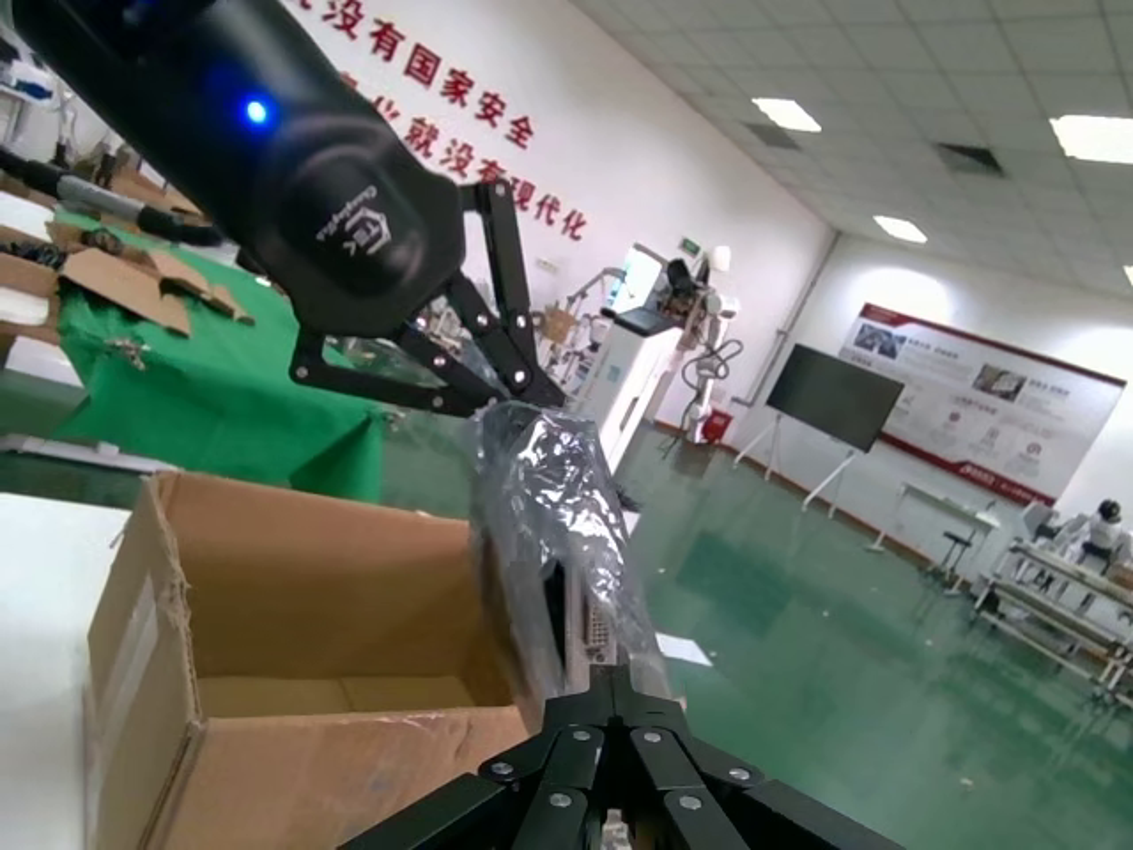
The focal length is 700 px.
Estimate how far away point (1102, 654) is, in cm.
497.2
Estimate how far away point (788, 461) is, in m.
7.167
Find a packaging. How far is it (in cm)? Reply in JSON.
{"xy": [563, 601], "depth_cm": 19.2}
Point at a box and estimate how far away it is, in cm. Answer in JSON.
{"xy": [296, 677], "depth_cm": 57.5}
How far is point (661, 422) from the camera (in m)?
7.056
